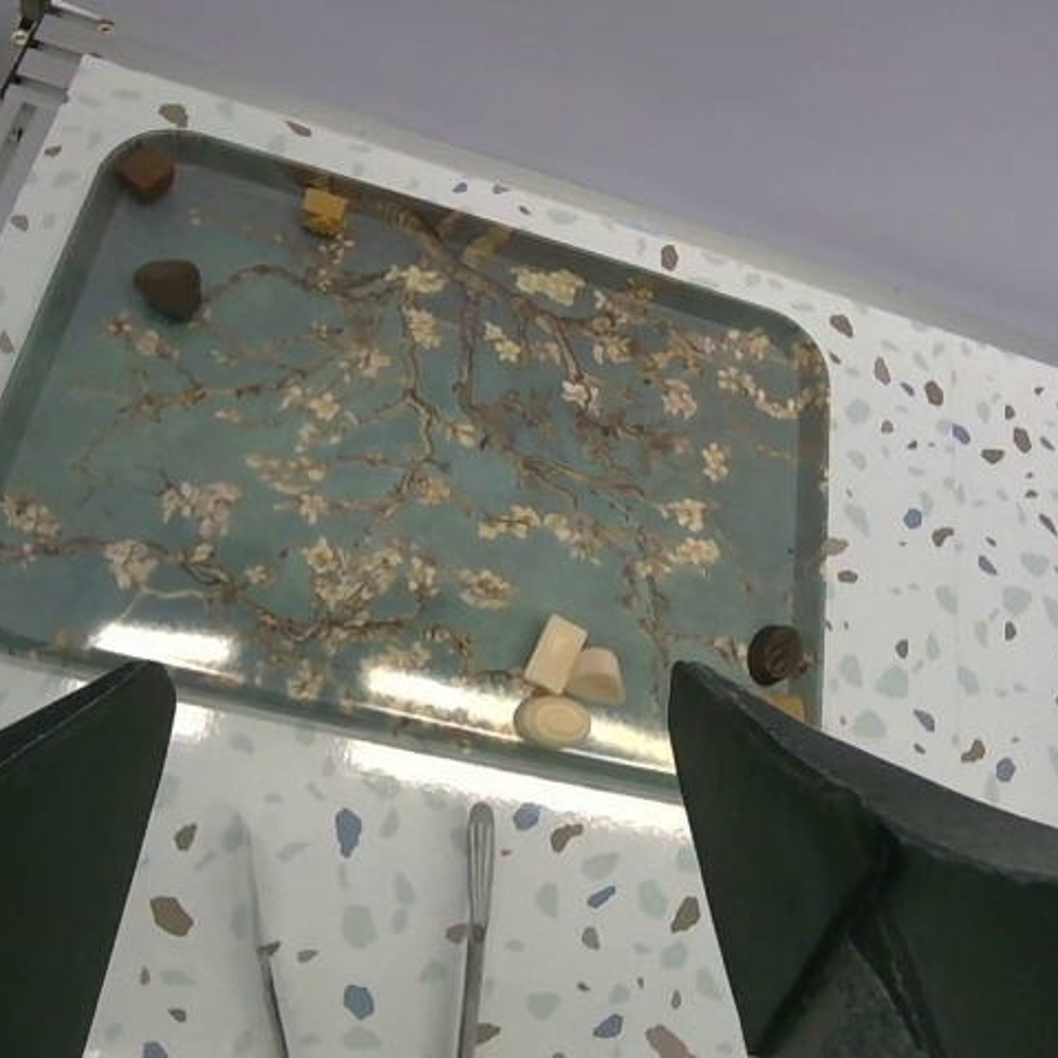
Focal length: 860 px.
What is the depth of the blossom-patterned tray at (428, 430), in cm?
45.9
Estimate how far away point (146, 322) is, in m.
0.455
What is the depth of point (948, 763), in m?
0.491
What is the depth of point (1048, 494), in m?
0.572
